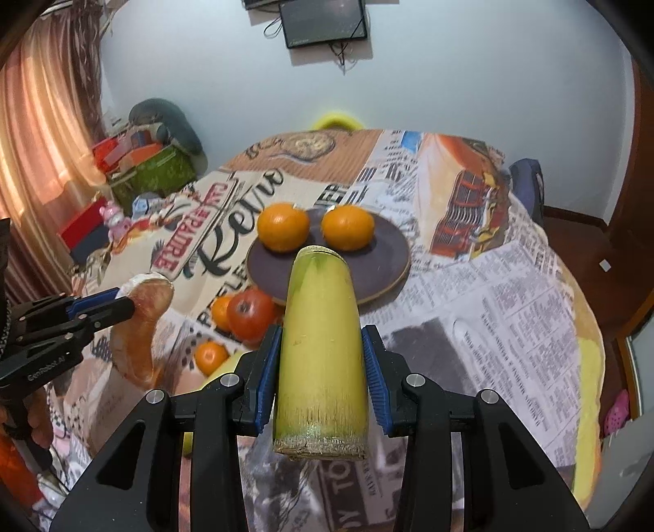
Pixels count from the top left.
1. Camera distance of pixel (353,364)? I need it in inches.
3.7 in.
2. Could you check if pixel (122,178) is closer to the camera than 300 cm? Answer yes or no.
Yes.
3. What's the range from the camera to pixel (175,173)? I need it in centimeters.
133.3 cm.
